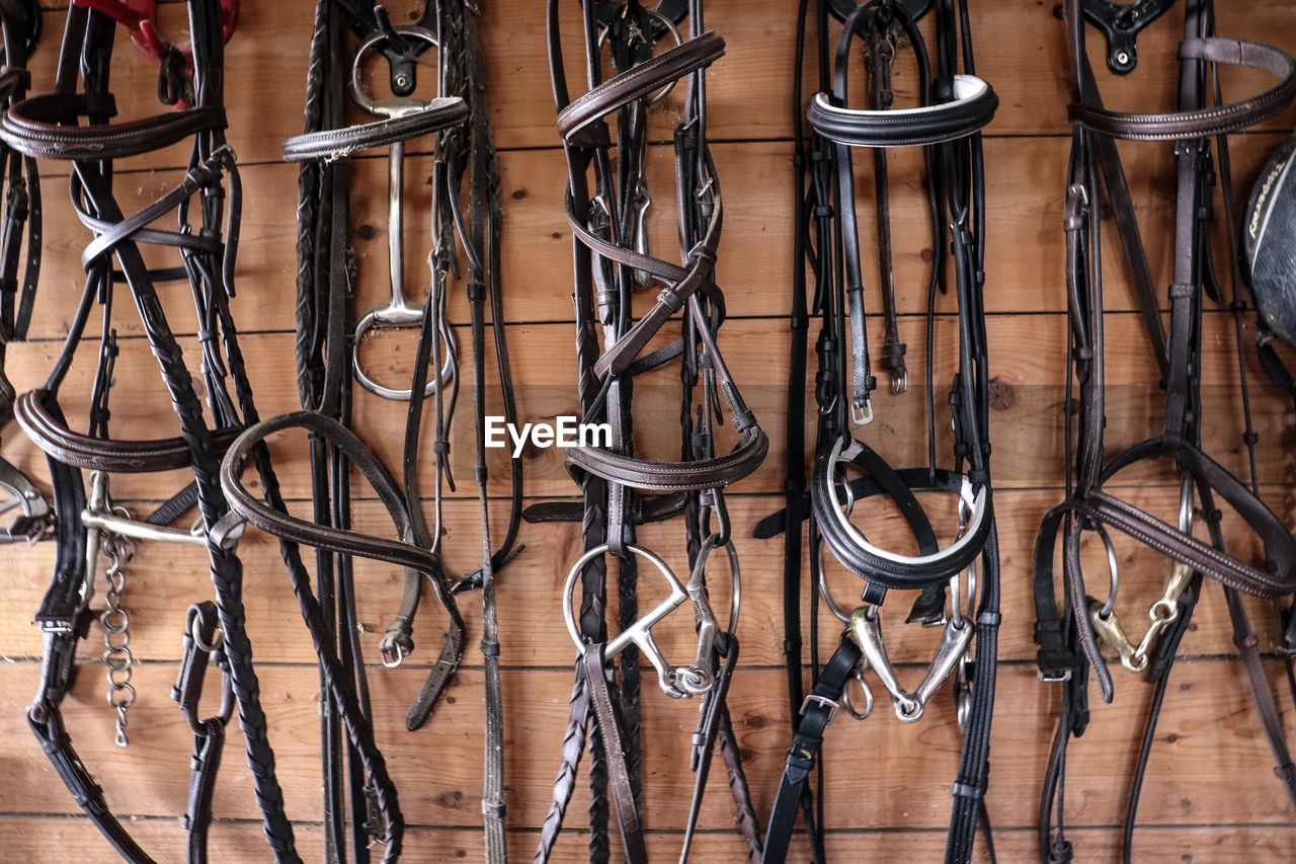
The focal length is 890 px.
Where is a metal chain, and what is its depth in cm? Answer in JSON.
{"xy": [116, 627], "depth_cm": 60.6}
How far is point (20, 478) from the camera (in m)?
0.612
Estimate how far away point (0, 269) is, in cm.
56.0
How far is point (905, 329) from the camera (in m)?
0.600
